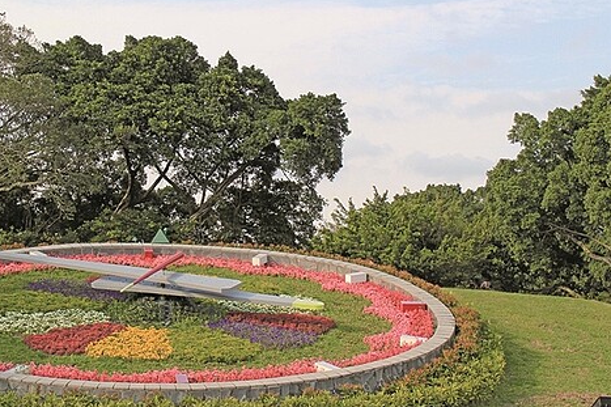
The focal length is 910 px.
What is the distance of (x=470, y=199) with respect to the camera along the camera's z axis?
2904 centimetres

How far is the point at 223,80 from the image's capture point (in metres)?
20.3

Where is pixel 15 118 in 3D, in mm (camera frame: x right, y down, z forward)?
(-5629, -1648, 17360)

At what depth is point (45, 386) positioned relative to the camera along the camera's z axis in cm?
779

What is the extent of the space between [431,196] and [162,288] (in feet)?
41.5

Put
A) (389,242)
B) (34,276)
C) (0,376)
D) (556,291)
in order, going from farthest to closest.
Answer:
(556,291)
(389,242)
(34,276)
(0,376)

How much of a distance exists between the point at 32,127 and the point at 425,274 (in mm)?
8322

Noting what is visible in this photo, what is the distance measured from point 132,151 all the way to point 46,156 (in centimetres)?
216

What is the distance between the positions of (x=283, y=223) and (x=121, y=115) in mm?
5045

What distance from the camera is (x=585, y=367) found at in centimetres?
1103

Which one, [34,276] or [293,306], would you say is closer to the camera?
[293,306]

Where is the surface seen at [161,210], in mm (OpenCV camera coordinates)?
(-3515, 160, 22023)

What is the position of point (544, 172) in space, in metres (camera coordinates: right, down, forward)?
(5.25, -0.69, 20.04)

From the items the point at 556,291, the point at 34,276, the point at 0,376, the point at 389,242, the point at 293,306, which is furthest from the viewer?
the point at 556,291

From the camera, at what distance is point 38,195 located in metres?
20.4

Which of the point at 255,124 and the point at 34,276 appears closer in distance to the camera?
the point at 34,276

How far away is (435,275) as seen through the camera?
59.2 ft

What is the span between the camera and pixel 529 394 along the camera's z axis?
993 cm

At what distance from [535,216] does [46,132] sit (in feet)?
34.5

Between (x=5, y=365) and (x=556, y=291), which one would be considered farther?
(x=556, y=291)

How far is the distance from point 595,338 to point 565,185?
24.9 ft

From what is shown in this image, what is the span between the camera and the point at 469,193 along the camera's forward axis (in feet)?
97.3

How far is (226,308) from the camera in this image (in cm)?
1148
